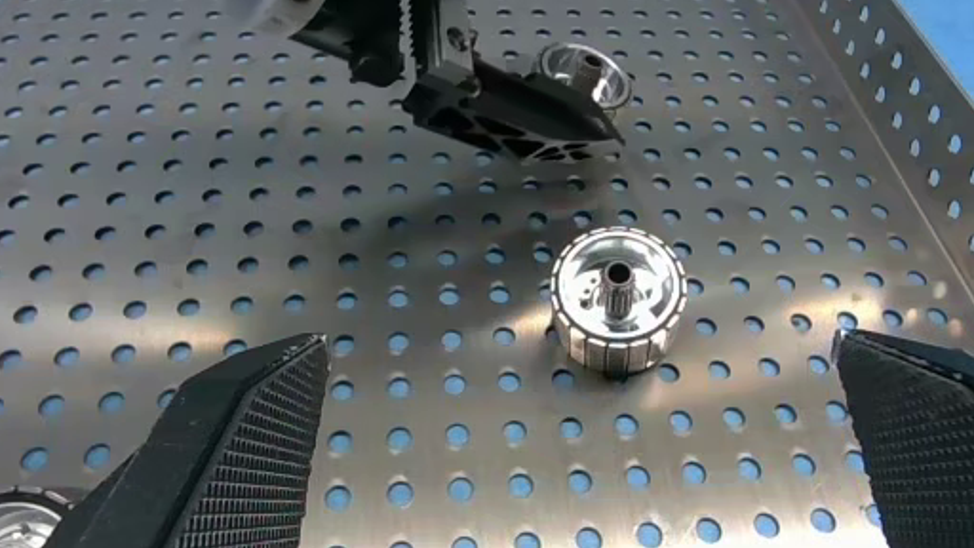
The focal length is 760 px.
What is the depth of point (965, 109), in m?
0.252
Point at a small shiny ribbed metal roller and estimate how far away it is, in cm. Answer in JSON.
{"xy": [617, 280], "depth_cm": 21.5}
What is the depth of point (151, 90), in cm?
29.6
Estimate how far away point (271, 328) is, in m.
0.227
